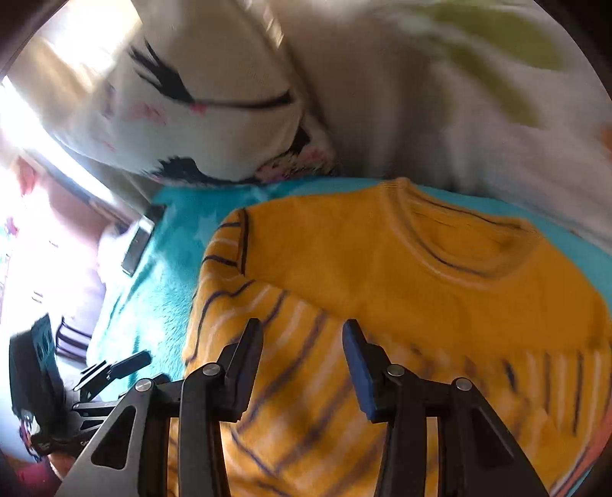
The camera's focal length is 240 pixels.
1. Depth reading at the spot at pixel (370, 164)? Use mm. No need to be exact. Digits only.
259
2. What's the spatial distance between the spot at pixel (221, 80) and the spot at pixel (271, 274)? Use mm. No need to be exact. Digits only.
163
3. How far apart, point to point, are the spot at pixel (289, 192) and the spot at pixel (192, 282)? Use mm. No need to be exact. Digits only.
163
